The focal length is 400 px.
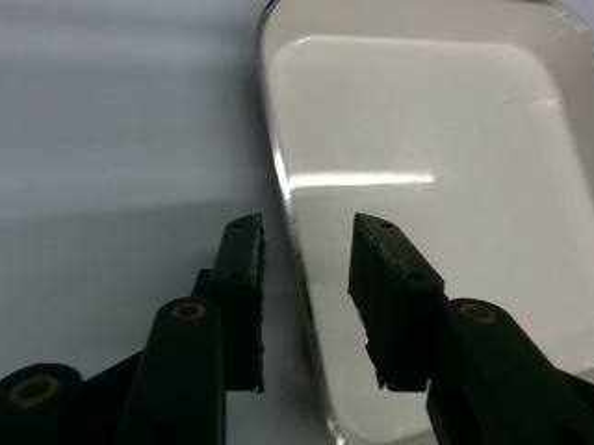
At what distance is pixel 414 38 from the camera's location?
0.541 ft

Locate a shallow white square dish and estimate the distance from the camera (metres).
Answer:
(453, 186), 0.158 metres

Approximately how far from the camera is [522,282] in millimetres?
160

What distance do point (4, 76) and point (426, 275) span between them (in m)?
0.122

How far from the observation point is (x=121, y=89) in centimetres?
12.0

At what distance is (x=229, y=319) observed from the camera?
72mm

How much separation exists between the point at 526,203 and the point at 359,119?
0.079 metres

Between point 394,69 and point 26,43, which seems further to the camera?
point 394,69

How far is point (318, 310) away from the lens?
12.8 cm

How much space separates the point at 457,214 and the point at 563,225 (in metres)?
0.054

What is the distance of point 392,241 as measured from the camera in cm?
8.8

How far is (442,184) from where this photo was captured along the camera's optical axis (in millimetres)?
156

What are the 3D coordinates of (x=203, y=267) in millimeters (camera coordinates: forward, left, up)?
(118, 28, -13)

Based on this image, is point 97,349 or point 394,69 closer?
point 97,349

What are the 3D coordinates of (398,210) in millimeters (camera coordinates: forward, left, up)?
(146, -36, 4)

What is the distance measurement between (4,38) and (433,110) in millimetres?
147

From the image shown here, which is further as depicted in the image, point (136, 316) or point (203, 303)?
point (136, 316)

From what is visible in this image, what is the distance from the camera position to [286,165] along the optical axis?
125 millimetres
